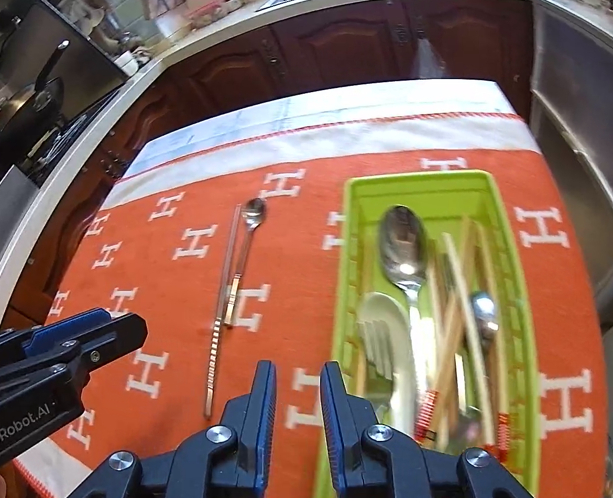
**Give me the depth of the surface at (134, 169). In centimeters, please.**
56.9

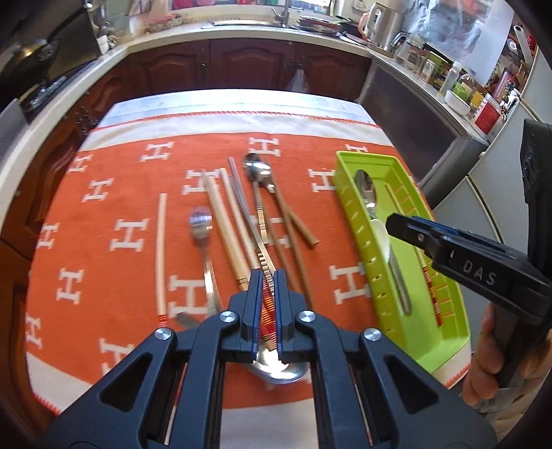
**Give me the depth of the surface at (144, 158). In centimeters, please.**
28.8

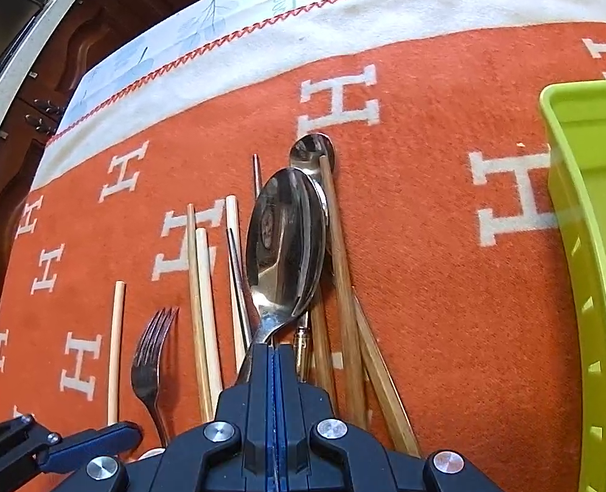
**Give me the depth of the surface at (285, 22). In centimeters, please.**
25.8

